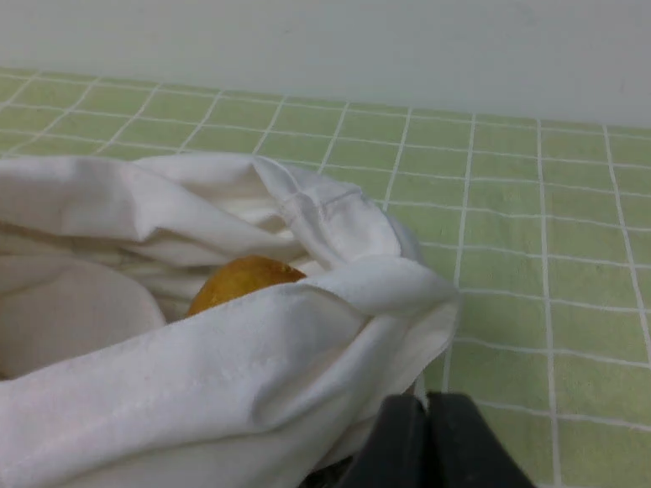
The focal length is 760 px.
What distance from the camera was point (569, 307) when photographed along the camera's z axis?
42.4 centimetres

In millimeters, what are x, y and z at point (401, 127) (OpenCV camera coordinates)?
(60, -93, 604)

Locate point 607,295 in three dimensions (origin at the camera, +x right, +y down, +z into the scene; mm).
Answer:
(165, 30, 434)

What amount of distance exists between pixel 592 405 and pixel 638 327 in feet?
0.24

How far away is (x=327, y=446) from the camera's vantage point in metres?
0.26

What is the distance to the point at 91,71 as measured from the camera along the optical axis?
0.67 m

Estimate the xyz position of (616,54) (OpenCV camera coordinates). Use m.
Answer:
(0.227, -0.148, 0.581)

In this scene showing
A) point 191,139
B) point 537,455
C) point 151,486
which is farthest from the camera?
point 191,139

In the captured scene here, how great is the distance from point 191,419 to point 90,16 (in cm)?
48.6

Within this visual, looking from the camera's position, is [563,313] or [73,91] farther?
[73,91]

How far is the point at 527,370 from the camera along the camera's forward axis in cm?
38.1

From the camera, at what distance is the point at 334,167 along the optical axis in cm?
55.3

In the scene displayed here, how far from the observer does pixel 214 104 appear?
0.63m

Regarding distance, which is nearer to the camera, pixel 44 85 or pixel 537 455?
pixel 537 455

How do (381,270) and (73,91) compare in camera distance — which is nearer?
(381,270)

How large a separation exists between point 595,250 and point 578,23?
200 millimetres

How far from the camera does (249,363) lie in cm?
23.4

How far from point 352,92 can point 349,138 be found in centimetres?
7.0

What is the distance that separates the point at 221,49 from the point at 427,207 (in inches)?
9.42

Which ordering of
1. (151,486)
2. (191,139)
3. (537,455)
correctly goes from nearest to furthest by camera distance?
(151,486)
(537,455)
(191,139)

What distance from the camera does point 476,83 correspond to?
617 mm

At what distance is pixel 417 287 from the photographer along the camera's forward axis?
267mm

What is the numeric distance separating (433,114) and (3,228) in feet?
1.22
